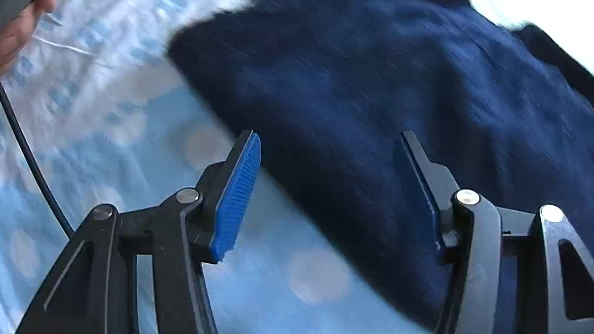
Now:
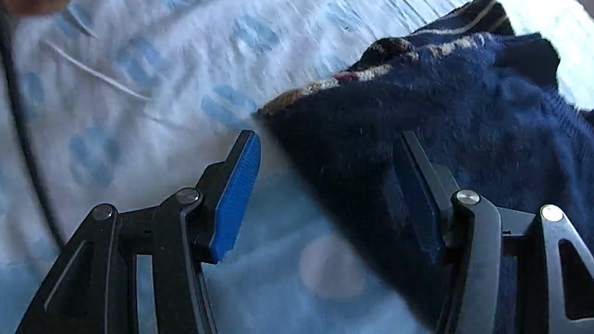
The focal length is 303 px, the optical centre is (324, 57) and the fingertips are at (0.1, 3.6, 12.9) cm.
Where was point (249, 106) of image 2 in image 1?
[161, 48]
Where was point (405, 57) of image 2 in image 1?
out of view
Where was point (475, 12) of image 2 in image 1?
out of view
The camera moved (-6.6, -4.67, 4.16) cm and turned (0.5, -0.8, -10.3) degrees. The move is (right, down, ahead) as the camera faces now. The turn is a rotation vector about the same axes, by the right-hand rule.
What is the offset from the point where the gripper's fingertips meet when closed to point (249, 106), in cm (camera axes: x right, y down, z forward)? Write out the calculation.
Same point in image 1: (161, 48)
Lens distortion: too large to triangulate
Depth ≈ 13.7 cm
Right of the camera = (x − centre x) × depth / focal length = (249 − 324) × 13.7 / 303 = -3.4 cm
Down from the camera = (y − centre y) × depth / focal length = (106 − 57) × 13.7 / 303 = 2.2 cm
From the fingertips = (right, down, depth) − fingertips = (-3.4, 2.2, 13.7) − (0.1, 3.6, 12.9) = (-3.5, -1.4, 0.8) cm
Would the fingertips close on that exact spot? maybe
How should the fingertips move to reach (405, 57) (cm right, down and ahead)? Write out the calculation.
Same point in image 1: out of view, so can't triangulate
Depth ≈ 17.0 cm
Right of the camera = (x − centre x) × depth / focal length = (405 − 324) × 17.0 / 303 = 4.5 cm
Down from the camera = (y − centre y) × depth / focal length = (57 − 57) × 17.0 / 303 = 0.0 cm
From the fingertips = (right, down, depth) − fingertips = (4.5, 0.0, 17.0) − (0.1, 3.6, 12.9) = (4.4, -3.6, 4.1) cm
Would the fingertips close on that exact spot? no
